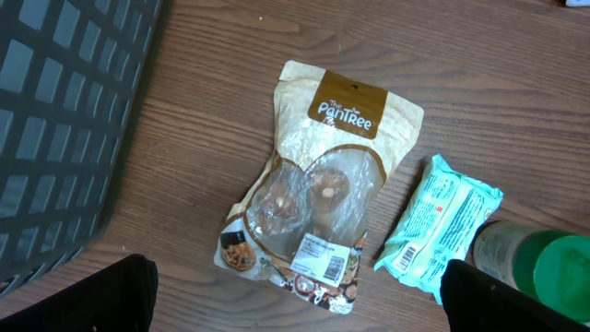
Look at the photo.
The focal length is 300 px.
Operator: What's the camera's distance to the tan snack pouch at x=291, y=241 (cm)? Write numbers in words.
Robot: Twenty-eight centimetres.
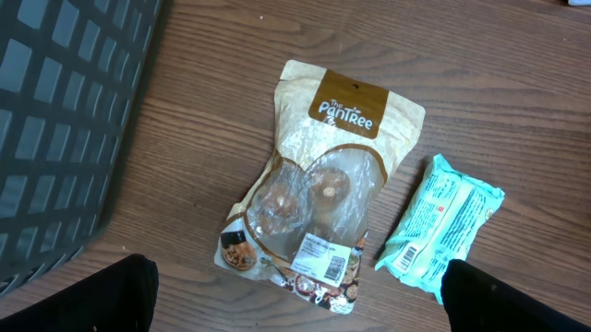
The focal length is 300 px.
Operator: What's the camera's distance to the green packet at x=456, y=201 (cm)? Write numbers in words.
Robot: Twenty-eight centimetres.
